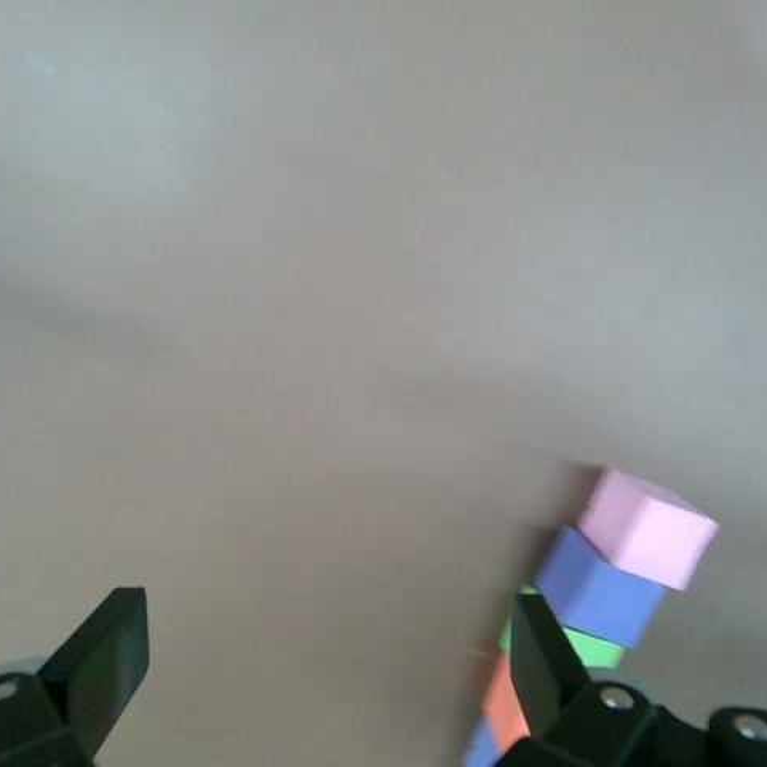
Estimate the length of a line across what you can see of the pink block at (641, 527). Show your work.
Physical size ≈ 8.9 cm
Edges: (591, 501), (699, 557)
Size in the image = √((699 − 591)² + (557 − 501)²) = 122 px
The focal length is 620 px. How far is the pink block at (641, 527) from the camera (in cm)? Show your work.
Depth = focal length × physical size / size in the image = 620 × 8.9 / 122 = 45.2 cm
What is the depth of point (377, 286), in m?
0.46
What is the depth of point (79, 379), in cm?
46.5
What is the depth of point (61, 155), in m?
0.43
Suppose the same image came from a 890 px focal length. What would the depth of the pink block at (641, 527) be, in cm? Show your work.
Depth = focal length × physical size / size in the image = 890 × 8.9 / 122 = 64.9 cm
